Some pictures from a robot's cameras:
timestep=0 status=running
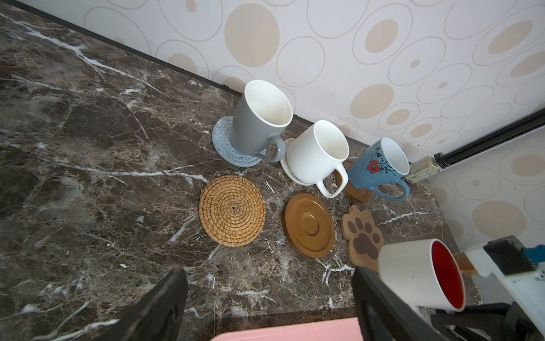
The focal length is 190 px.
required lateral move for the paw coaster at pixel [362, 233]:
right
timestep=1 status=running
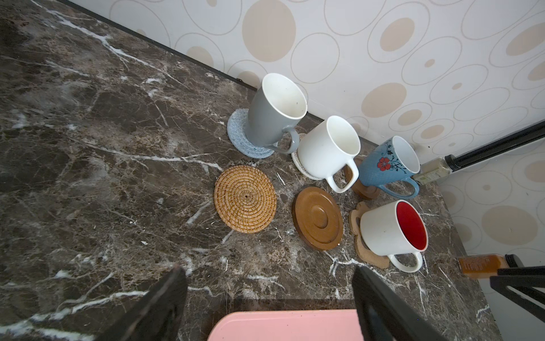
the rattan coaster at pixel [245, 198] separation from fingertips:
0.215 m
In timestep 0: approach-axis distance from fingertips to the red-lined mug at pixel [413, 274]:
0.114 m
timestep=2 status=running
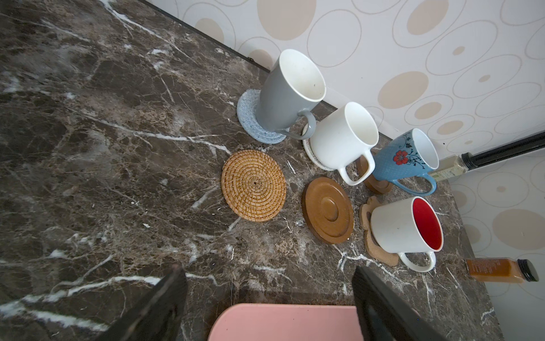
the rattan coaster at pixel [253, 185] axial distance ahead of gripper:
0.185 m
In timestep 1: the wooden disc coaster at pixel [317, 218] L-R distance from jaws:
right: 0.091 m
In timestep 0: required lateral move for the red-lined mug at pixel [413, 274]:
right
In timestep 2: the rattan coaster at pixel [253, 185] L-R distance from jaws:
left: 0.022 m
